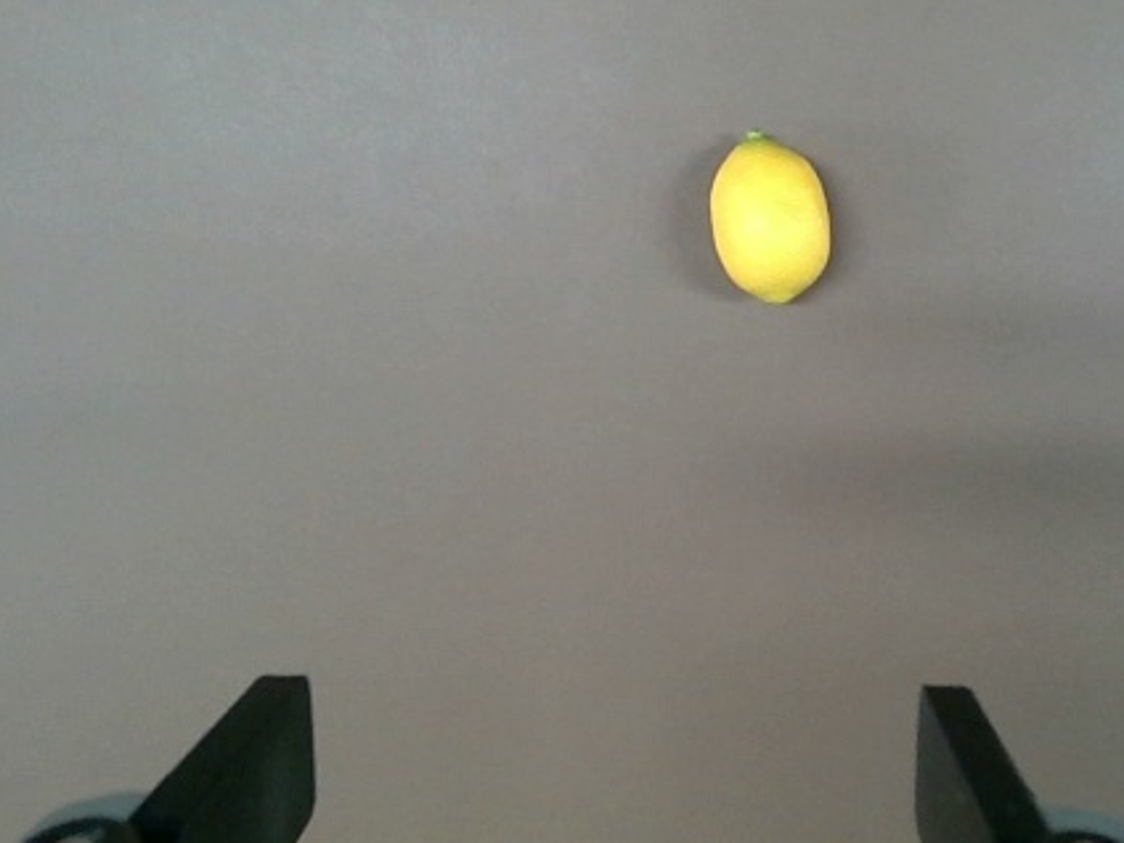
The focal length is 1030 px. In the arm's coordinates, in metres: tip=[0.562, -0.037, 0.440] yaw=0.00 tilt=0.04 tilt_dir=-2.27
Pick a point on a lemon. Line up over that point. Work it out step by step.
Lemon: pixel (770, 216)
Where the gripper would land: (683, 366)
Gap right in the image ≈ 0.048 m
Gap up in the image ≈ 0.086 m
Image right, in the arm's axes = (cos(yaw), sin(yaw)) = (cos(0.00), sin(0.00)) = (1.000, 0.000)
Image up, in the arm's axes = (-sin(yaw), cos(yaw)) = (0.000, 1.000)
Move = gap right × image right + gap up × image up = 0.048 × (1.000, 0.000) + 0.086 × (0.000, 1.000) = (0.048, 0.086) m
Goal = tip + move = (0.562, -0.037) + (0.048, 0.086) = (0.610, 0.049) m
Distance to move = √(0.048² + 0.086²) = 0.098 m
Lined up already (within 0.02 m)? 0.098 ≥ 0.02, so no
